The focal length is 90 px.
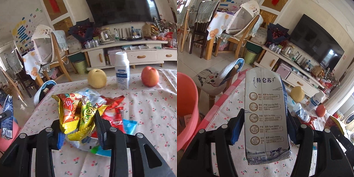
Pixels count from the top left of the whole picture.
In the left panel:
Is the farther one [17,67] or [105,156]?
[17,67]

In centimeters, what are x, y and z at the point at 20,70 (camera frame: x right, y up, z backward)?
(-108.1, 29.5, -113.6)

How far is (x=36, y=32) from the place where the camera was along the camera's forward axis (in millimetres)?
953

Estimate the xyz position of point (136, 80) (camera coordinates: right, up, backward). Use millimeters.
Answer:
(203, 33, -347)

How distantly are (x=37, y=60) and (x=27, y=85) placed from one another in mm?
671

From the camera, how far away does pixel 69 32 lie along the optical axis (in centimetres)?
126.0

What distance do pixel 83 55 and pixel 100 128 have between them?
1506 mm

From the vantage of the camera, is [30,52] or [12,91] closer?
[30,52]

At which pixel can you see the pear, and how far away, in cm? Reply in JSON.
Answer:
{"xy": [97, 78], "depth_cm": 35.0}

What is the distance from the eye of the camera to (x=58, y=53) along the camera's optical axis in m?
1.243

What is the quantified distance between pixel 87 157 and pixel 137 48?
144.0cm

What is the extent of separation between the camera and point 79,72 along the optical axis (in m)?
1.686

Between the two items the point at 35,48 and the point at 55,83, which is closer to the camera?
the point at 55,83

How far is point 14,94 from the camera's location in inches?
86.48

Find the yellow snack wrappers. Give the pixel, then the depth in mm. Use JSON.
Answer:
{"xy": [77, 114], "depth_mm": 99}

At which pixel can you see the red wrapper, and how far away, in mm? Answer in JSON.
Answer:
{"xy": [112, 110], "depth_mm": 235}

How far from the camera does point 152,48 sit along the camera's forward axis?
102.1 centimetres

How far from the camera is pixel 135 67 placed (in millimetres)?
1311

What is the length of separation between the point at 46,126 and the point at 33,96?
61.80 inches

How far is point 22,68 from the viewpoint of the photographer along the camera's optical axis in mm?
1101
